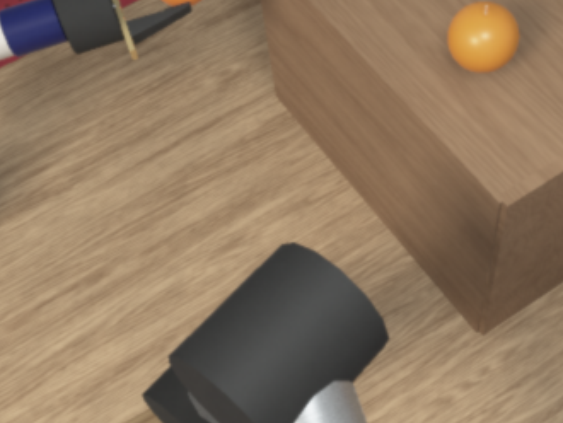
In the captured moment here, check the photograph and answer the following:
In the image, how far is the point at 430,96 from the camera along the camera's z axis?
3.031ft

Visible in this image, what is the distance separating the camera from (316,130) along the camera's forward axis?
1217 mm

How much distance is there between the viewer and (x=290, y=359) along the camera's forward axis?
2.089ft

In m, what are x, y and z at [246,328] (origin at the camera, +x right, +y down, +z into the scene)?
(-0.024, 0.080, 0.645)

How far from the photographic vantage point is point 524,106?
2.972ft

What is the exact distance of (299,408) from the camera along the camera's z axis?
2.097 ft

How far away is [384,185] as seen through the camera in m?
1.095

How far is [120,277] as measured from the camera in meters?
1.167

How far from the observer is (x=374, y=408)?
41.00 inches

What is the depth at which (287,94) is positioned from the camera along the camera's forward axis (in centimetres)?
124.8
